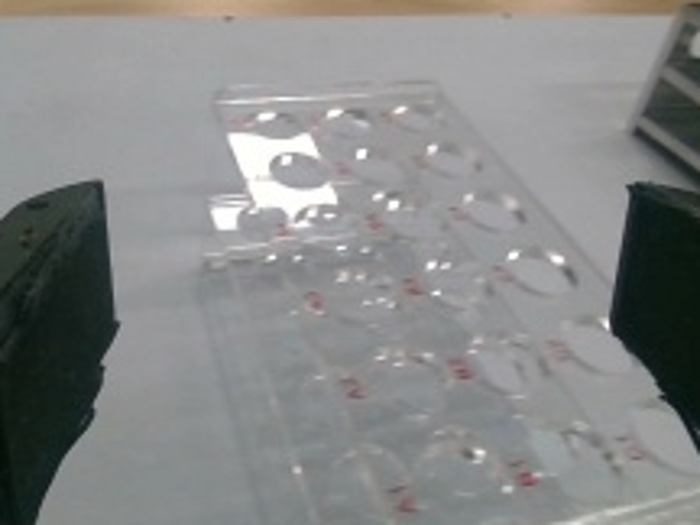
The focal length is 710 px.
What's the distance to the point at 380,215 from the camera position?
Close to 187 mm.
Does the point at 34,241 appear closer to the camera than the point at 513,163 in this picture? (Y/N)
Y
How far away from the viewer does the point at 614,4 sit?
Roughly 605 mm.
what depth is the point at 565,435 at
152 mm from the camera.
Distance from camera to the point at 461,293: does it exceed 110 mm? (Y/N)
Y
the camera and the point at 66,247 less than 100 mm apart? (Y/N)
Y
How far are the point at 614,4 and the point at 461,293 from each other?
approx 528 mm
